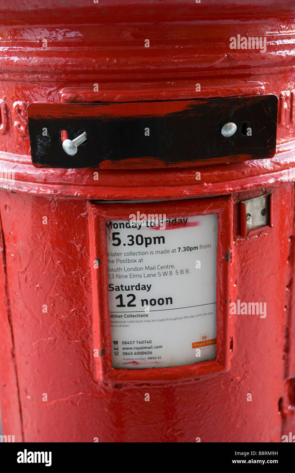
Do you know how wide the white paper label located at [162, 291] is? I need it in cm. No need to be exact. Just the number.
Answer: 13
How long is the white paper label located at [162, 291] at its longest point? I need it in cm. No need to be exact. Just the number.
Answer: 18
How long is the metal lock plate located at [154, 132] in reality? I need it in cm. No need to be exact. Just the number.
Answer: 26
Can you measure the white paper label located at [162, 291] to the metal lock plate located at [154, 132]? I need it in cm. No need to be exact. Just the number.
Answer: 19
